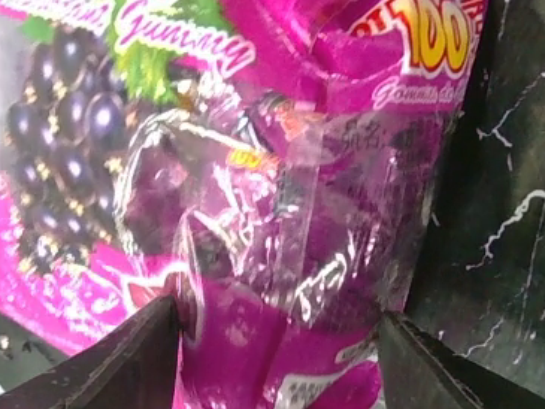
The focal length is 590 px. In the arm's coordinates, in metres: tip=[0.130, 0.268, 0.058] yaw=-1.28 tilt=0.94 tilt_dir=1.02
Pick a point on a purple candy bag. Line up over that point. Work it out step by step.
Purple candy bag: pixel (232, 66)
Going straight down, the gripper lands at: (272, 324)
Error right in the image ≈ 0.011 m, ignoring height (the point only appears left of the landing spot because of the viewpoint)
Error up in the image ≈ 0.061 m
Image right, in the arm's axes = (cos(yaw), sin(yaw)) = (cos(-1.28), sin(-1.28)) = (0.287, -0.958)
Image up, in the arm's axes = (-sin(yaw), cos(yaw)) = (0.958, 0.287)
Move = error right × image right + error up × image up = 0.011 × (0.287, -0.958) + 0.061 × (0.958, 0.287) = (0.062, 0.007) m
New position = tip + move = (0.130, 0.268) + (0.062, 0.007) = (0.192, 0.275) m
Distance to move = √(0.062² + 0.007²) = 0.062 m
Lined up already (within 0.02 m)? 0.062 ≥ 0.02, so no
